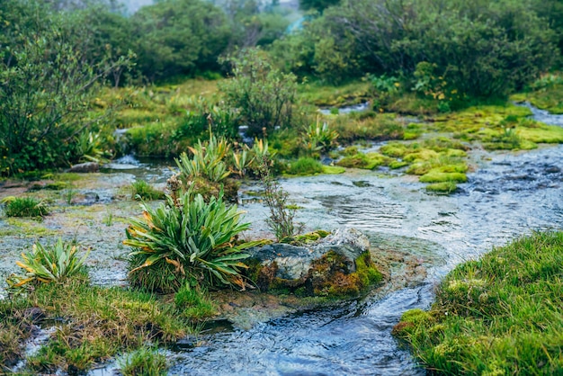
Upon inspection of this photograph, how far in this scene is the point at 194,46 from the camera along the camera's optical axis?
36.5 m

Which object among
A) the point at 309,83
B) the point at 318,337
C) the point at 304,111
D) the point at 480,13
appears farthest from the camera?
the point at 309,83

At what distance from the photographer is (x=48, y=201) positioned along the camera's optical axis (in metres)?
11.9

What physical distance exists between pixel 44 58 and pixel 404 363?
1509cm

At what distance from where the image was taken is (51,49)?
49.8ft

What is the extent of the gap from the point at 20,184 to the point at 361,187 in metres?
8.47

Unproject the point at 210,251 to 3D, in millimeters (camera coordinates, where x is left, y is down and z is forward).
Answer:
(938, 843, 7316)

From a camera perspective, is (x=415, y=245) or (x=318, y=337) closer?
(x=318, y=337)

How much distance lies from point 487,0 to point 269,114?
16307 millimetres

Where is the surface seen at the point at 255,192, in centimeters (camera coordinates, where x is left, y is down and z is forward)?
(61, 12, 1310)

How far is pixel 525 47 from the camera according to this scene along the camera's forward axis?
76.5 ft

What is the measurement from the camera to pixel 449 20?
965 inches

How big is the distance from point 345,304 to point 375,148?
12.1 m

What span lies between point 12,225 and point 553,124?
1844cm

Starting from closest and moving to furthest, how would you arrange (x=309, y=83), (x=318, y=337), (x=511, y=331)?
(x=511, y=331), (x=318, y=337), (x=309, y=83)

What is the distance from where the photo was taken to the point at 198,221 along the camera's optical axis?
7.37 meters

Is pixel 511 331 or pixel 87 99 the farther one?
pixel 87 99

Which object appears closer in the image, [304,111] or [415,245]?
[415,245]

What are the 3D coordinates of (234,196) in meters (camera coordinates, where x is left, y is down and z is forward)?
(1.07, 0.19, 12.44)

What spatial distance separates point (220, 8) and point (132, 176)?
3220 cm

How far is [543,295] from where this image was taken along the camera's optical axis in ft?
18.6

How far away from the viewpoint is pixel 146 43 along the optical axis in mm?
32375

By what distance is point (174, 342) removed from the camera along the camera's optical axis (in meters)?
5.89
